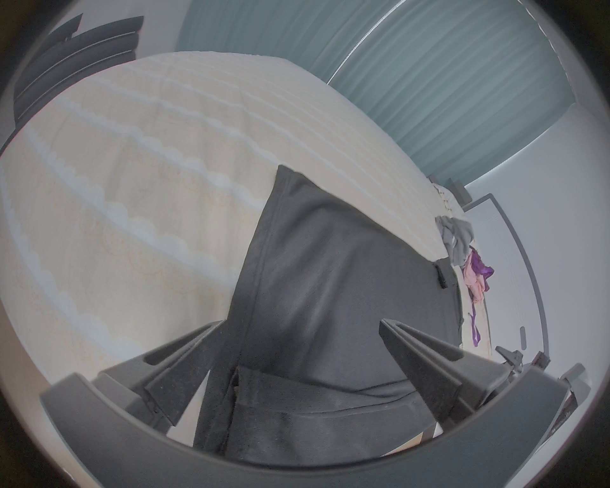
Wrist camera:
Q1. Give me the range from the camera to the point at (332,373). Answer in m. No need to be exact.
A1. 0.11 metres or so.

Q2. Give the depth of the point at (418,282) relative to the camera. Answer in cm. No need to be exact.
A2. Its depth is about 26 centimetres.

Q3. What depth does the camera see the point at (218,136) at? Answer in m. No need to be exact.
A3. About 0.16 metres.

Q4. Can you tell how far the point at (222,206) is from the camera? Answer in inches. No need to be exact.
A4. 5 inches.

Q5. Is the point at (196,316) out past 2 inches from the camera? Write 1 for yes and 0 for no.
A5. 1

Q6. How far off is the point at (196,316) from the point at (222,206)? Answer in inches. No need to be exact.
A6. Around 4 inches, point to point.

